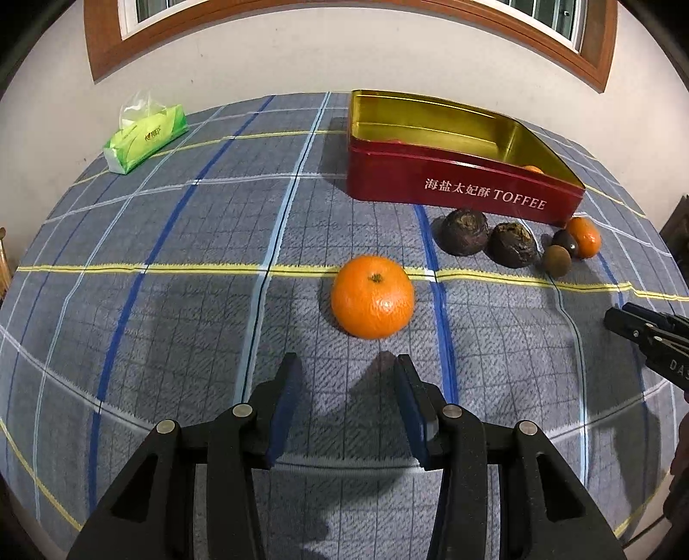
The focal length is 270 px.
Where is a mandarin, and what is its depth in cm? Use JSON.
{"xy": [371, 296], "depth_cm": 11.6}
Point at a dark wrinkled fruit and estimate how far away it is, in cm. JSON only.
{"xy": [510, 246], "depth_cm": 15.3}
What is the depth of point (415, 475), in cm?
9.6
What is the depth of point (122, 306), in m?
0.141
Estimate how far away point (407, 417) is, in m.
0.088
